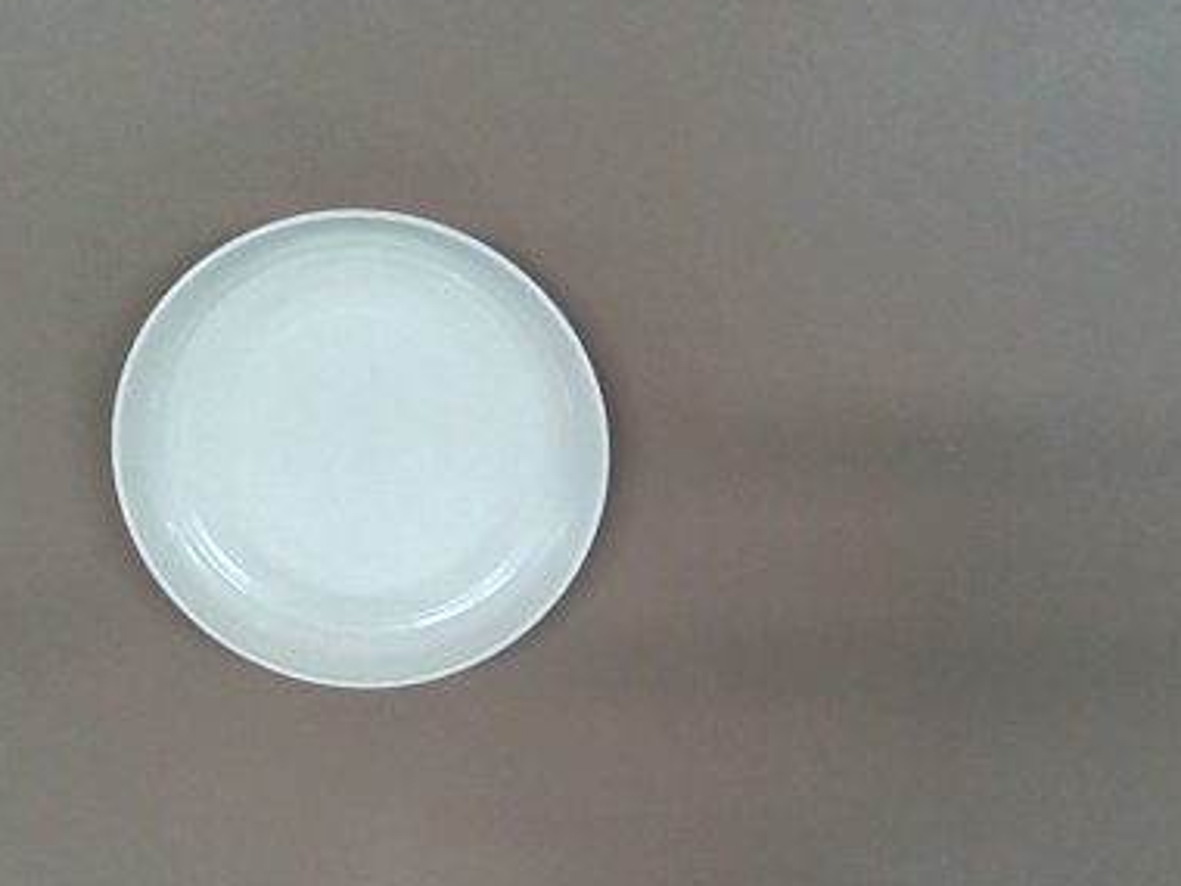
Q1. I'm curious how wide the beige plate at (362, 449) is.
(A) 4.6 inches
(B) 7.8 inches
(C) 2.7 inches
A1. (B)

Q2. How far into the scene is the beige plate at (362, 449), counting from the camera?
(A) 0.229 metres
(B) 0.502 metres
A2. (B)

